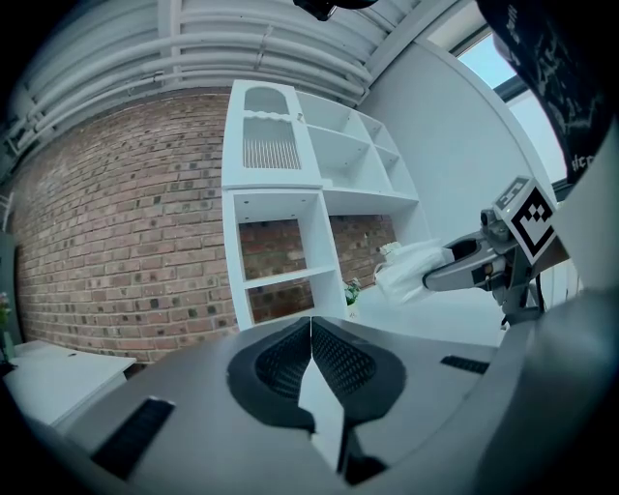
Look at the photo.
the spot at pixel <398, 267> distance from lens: 0.182 meters
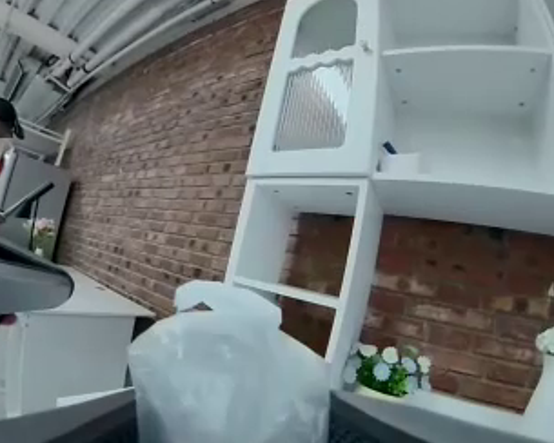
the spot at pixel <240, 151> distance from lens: 1.143 meters
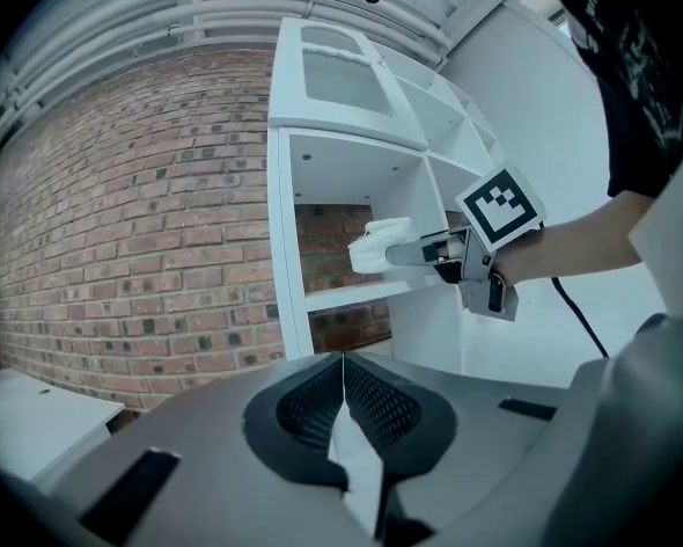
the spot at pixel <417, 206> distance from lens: 0.331 meters
